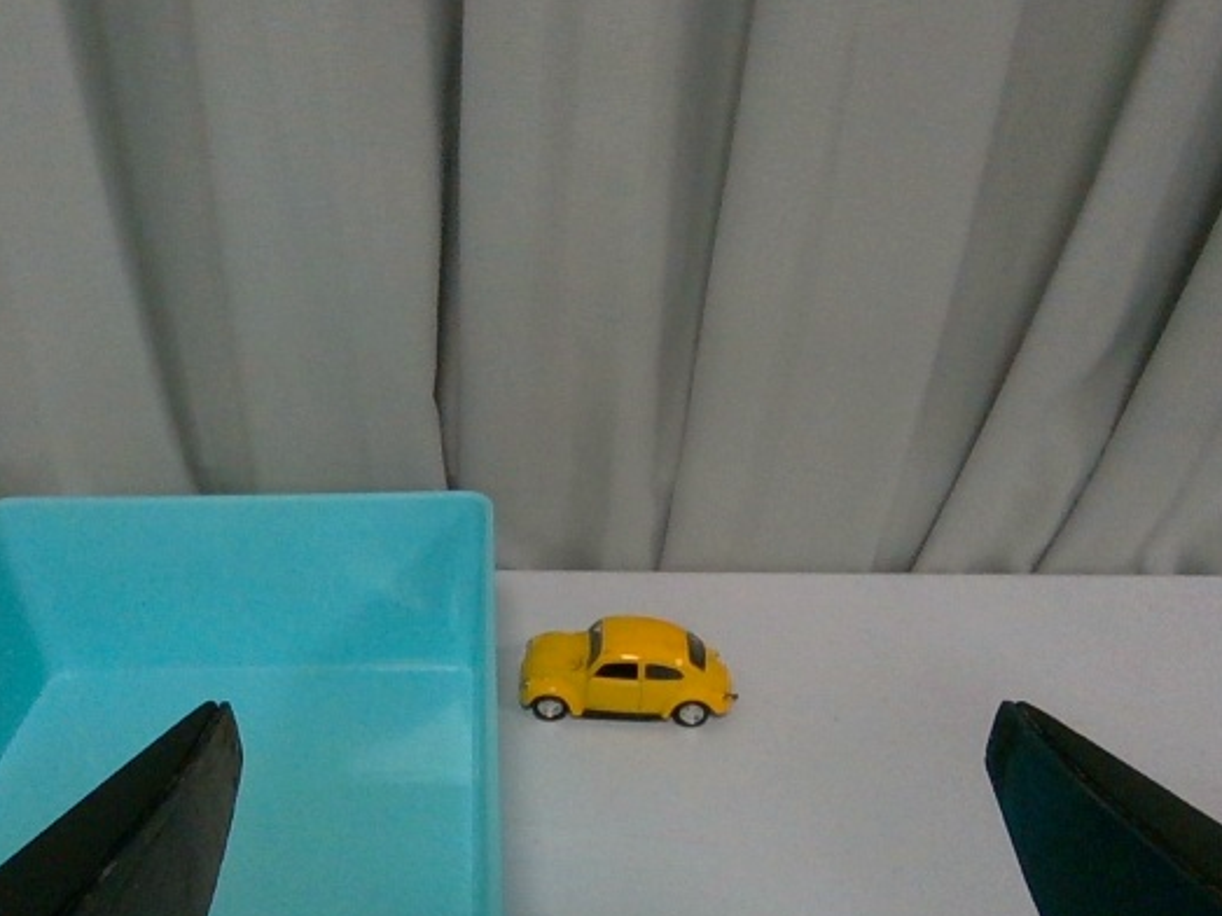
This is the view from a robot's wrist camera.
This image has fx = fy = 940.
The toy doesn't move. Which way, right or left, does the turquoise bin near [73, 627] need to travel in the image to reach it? right
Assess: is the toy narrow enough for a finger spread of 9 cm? yes
